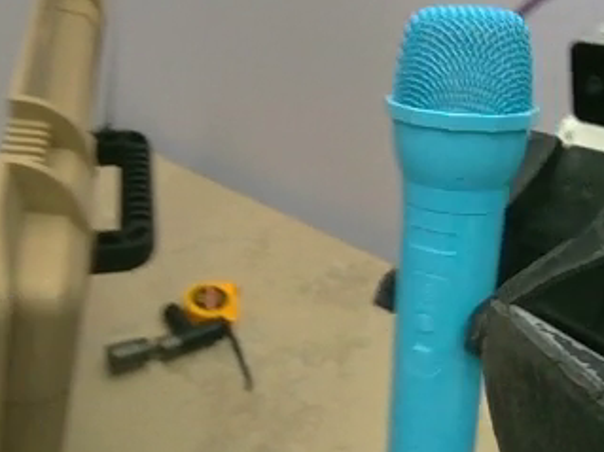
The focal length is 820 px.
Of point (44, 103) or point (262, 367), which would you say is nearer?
point (44, 103)

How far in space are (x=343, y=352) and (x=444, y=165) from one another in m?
0.632

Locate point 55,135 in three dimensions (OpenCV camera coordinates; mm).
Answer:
(-120, -44, 391)

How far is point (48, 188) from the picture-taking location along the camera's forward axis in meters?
0.348

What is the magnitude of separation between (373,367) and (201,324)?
18.5 centimetres

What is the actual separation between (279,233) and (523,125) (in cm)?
77.3

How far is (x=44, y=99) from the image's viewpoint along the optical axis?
16.62 inches

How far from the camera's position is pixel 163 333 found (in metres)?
0.857

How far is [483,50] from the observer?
24.9 centimetres

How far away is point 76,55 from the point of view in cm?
48.3

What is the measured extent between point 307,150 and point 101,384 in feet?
1.319

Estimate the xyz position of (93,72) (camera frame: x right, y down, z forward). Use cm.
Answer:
(-12.7, -9.4, 48.9)

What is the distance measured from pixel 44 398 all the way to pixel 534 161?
9.14 inches

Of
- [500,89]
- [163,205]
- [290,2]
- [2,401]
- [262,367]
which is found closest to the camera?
[500,89]

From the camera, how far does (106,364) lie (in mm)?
810

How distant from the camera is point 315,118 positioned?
39.46 inches

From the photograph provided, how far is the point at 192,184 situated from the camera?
1088 millimetres

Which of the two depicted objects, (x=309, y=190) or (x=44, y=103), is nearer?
(x=44, y=103)

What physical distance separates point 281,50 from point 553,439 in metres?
0.906

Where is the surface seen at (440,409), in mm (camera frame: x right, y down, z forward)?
(49, 65, 296)

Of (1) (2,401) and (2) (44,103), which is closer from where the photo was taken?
(1) (2,401)

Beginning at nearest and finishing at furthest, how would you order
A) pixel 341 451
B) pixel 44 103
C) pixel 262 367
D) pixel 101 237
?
pixel 44 103, pixel 101 237, pixel 341 451, pixel 262 367

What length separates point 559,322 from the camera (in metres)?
0.308
